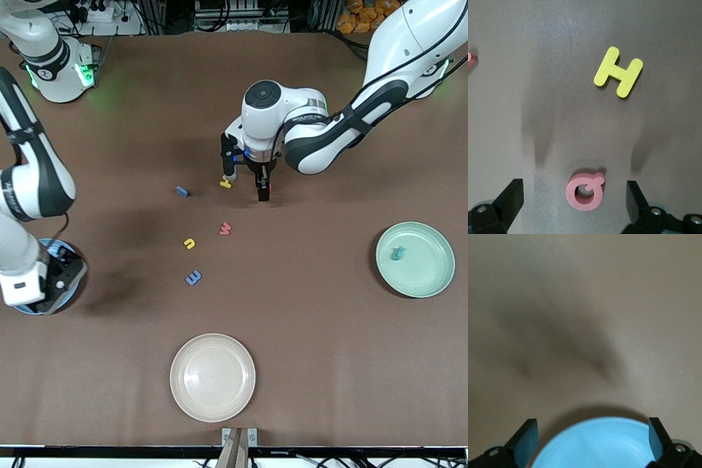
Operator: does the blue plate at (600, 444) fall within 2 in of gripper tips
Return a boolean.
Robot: false
